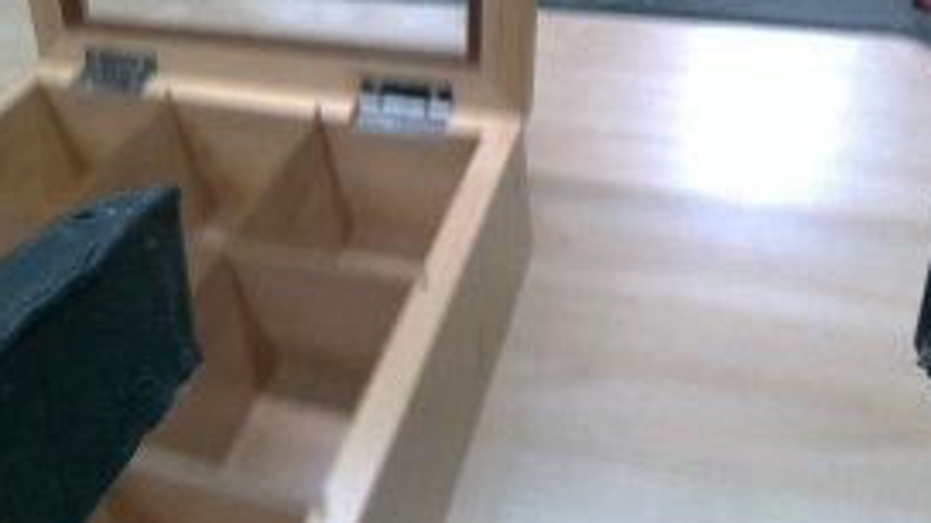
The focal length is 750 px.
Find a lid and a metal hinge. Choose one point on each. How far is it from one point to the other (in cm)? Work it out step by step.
Lid: pixel (282, 39), depth ~ 30.3 cm
Metal hinge: pixel (405, 107), depth ~ 29.1 cm
Offset in the image plane ~ 5.9 cm
Depth offset = 30.3 - 29.1 = 1.2 cm
Distance = sqrt(offset in the image plane**2 + depth offset**2) = sqrt(5.9**2 + 1.2**2) = 6.0 cm
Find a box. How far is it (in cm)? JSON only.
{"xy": [333, 138], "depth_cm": 29.7}
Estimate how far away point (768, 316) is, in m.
0.290
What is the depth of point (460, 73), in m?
0.283
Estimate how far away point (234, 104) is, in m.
0.304
